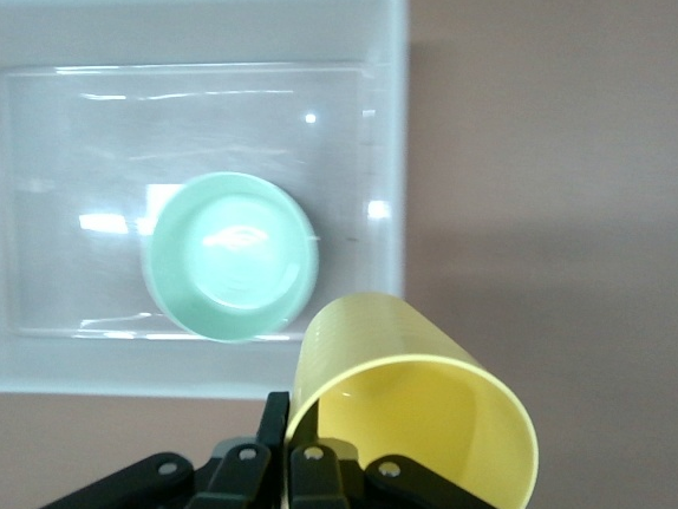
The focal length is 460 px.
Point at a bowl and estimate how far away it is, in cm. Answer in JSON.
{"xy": [232, 255], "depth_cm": 36.6}
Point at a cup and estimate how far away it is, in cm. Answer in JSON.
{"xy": [412, 415], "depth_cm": 20.8}
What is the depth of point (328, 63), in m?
0.349
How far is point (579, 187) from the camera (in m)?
0.349
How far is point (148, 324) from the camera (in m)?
0.374
